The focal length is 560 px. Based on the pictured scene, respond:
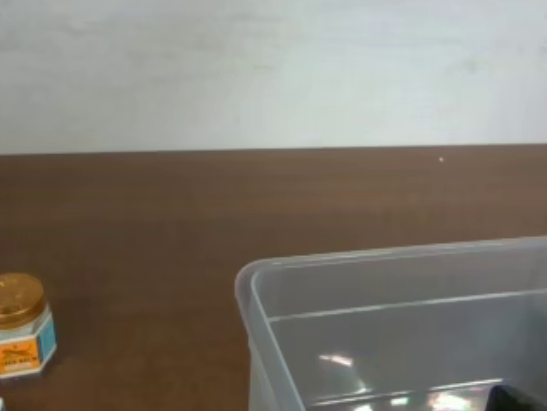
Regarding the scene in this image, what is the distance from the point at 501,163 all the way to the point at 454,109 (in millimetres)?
82

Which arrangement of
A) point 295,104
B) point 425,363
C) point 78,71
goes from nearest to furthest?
point 425,363
point 78,71
point 295,104

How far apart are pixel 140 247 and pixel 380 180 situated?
0.905 ft

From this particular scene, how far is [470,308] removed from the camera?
1.024ft

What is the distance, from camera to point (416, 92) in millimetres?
667

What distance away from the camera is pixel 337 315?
0.287 m

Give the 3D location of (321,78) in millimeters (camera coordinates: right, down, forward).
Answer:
(51, -139, 630)

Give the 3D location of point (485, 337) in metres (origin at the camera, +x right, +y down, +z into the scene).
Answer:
(0.118, 0.075, 0.327)

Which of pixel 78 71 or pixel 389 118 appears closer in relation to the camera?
pixel 78 71

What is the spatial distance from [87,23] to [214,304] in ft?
1.066

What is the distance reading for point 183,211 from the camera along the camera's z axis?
0.503 m

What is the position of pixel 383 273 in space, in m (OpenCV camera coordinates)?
(0.054, 0.034, 0.284)

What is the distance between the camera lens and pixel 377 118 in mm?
669

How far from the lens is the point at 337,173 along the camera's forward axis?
607 mm

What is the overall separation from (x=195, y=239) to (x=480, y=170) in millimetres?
354

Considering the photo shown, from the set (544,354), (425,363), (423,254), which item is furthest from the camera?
(544,354)

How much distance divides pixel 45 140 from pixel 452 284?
453 mm

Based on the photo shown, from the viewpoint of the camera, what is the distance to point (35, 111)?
0.565 metres

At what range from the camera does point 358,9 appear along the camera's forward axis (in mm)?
607

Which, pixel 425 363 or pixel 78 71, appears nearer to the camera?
pixel 425 363

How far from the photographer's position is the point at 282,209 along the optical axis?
1.718 ft

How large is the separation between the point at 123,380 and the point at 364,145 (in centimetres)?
44.7

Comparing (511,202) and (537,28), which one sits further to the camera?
(537,28)
